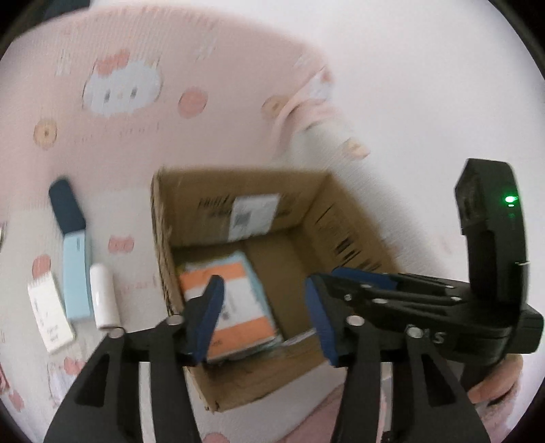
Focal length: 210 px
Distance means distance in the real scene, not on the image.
How far does pixel (361, 310) sit from pixel (342, 309)? Round it. Spell it out.
Three centimetres.
How far does pixel (319, 268) sit from pixel (324, 105)? Round it. Spell it out.
Forty centimetres.
How far does pixel (416, 326) sit from pixel (204, 319)? Round it. Spell it out.
Ten centimetres.
Depth estimate for pixel (126, 242), please. Round it. Spell it out.
Thirty-three centimetres.
Which is closer to the camera if you compare pixel (204, 319) and pixel (319, 268)?
Pixel (204, 319).
From where this photo was taken, how far away is pixel (361, 310)? Round it. Spell it out.
Eleven centimetres.
Estimate how far from the lens pixel (416, 326) is. Round it. Spell it out.
Seven centimetres.
So how far away from us is pixel (342, 309) in this picture? Round it. Spell it out.
Nine centimetres.
